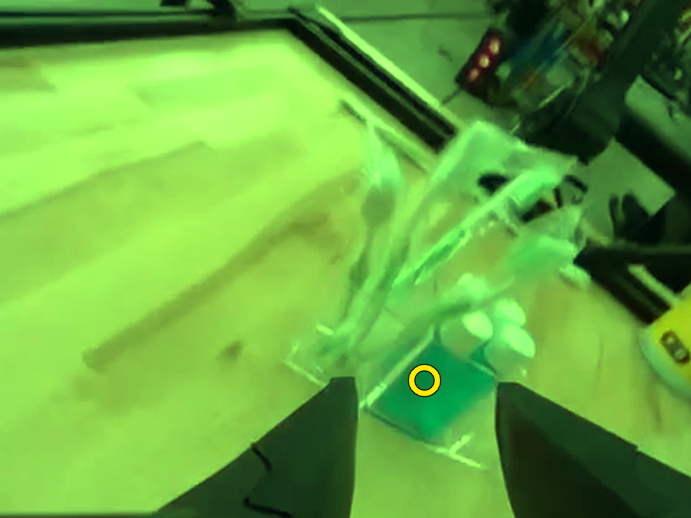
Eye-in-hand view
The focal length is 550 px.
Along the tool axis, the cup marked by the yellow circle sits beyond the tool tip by 17.4 cm.
